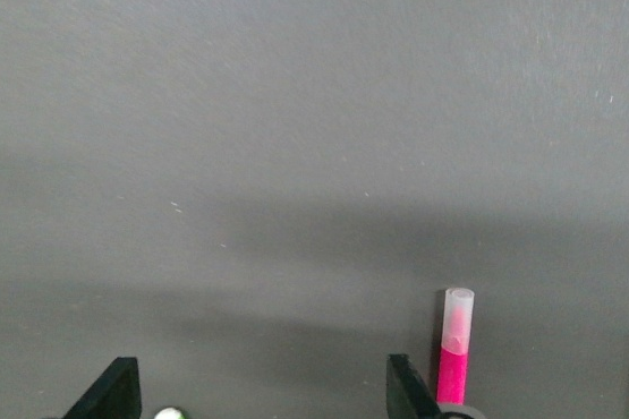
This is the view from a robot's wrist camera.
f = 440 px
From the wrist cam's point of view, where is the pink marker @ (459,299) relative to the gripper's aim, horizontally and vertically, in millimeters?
Right 104 mm and up 10 mm
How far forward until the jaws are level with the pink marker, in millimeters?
83 mm
